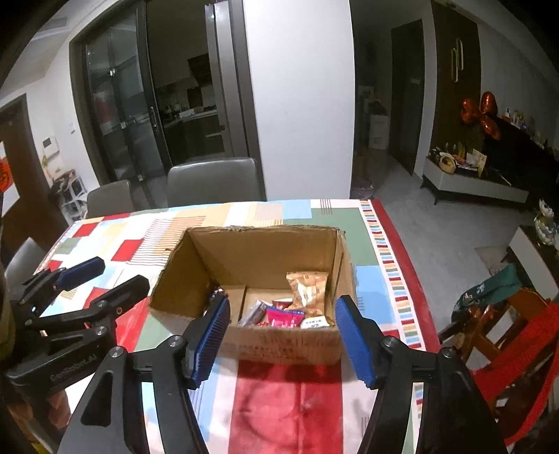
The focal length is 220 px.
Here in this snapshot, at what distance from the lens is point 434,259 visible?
1.287 m

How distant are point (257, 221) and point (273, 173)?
2.956 feet

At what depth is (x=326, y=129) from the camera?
3.756 feet

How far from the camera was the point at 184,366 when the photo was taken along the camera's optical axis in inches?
2.74

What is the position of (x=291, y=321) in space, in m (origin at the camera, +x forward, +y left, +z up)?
(0.315, -0.014, -0.124)

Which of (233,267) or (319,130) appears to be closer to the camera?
(233,267)

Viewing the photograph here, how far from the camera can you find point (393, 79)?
6.988ft

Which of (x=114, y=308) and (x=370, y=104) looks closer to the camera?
(x=114, y=308)

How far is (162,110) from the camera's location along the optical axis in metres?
2.790

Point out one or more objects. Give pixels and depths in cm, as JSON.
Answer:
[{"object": "tan packet", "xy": [309, 288], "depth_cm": 32.5}, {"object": "pink packet", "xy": [281, 318], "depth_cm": 31.7}, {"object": "cardboard box", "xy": [265, 265], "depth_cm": 34.2}]

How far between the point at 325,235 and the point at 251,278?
0.157m

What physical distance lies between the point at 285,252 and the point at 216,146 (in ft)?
10.841

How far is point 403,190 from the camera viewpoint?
2012mm

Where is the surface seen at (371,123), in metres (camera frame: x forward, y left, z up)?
(2.726, -1.353, 1.776)

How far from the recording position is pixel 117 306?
0.337 feet

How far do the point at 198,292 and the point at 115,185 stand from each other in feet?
2.432

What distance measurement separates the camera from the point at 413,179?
7.250 feet

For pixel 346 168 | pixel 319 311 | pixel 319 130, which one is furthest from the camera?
pixel 346 168
